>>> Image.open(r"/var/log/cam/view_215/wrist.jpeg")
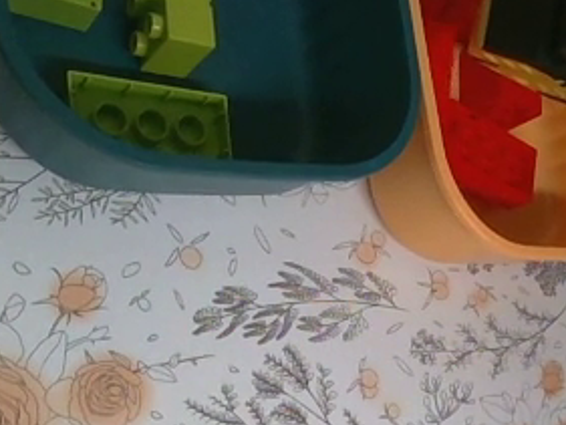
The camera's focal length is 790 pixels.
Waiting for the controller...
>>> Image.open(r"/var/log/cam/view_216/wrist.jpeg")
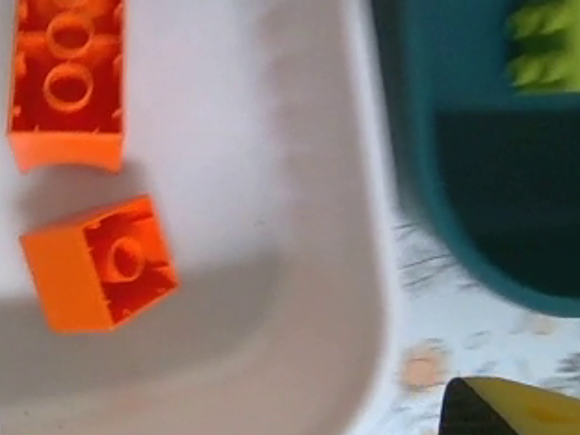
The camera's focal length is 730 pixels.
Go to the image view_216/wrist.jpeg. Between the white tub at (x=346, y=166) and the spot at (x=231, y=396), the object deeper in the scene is the spot at (x=231, y=396).
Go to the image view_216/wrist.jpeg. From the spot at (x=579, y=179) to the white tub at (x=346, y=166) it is 119 millimeters.
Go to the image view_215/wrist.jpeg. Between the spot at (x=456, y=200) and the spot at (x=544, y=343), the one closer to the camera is the spot at (x=456, y=200).
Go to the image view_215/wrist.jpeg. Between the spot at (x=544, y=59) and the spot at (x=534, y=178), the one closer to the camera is the spot at (x=544, y=59).
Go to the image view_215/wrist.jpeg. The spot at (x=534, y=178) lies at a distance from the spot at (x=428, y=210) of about 99 millimeters.
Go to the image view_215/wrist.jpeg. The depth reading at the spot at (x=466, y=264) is 408 millimeters.
